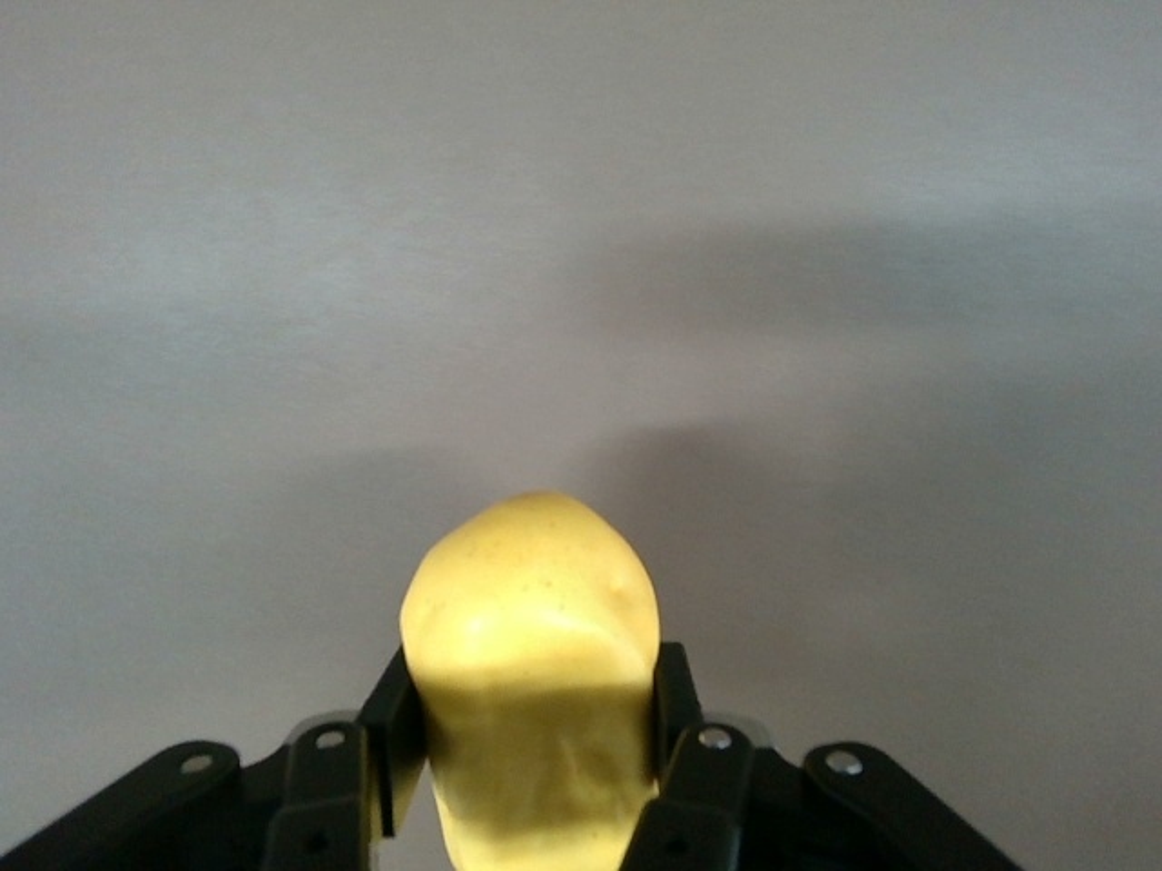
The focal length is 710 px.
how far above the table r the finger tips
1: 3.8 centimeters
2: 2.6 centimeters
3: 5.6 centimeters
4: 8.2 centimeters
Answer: 4
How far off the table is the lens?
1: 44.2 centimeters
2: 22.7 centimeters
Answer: 2
